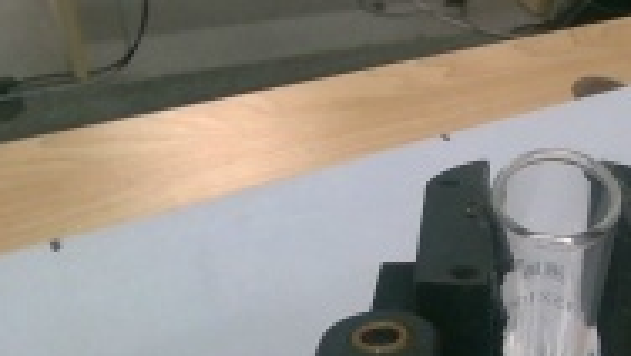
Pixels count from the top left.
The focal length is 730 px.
What's the distance from my viewpoint to the surface at (461, 314)? Give it in m.
approx. 0.078 m
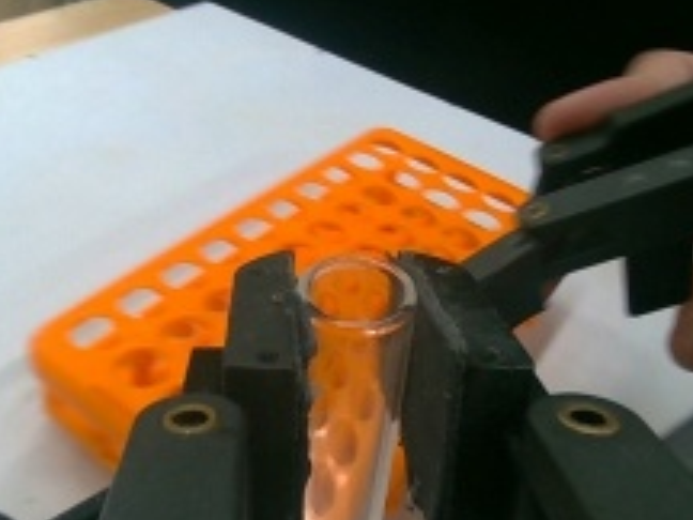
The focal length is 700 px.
What's the distance from my viewpoint to the orange rack at (197, 316)? Give it in m.
approx. 0.249 m
